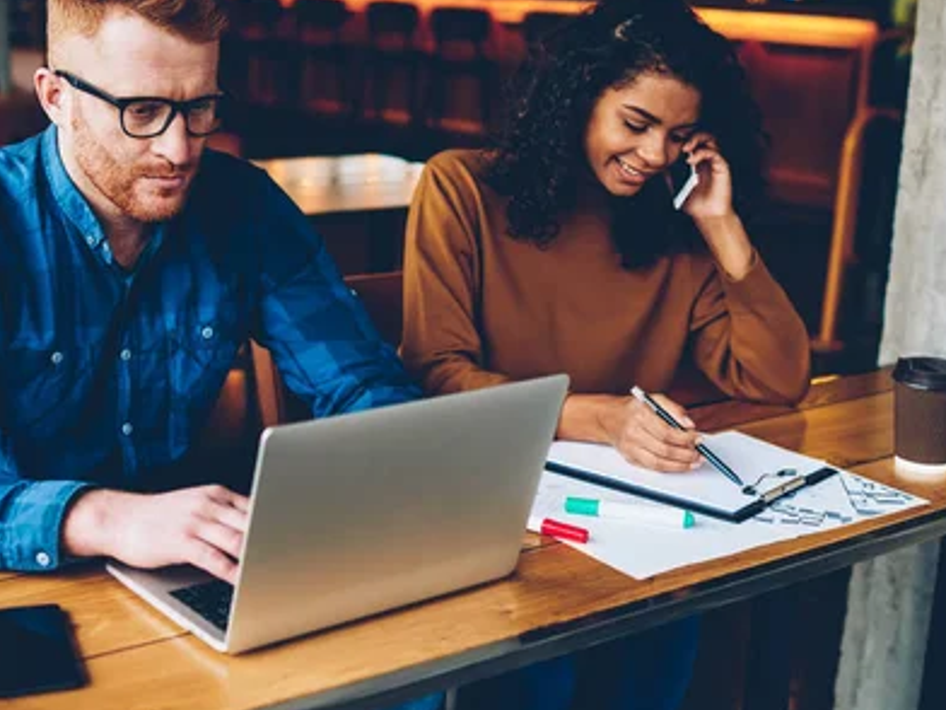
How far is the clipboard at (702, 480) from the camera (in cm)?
171.4
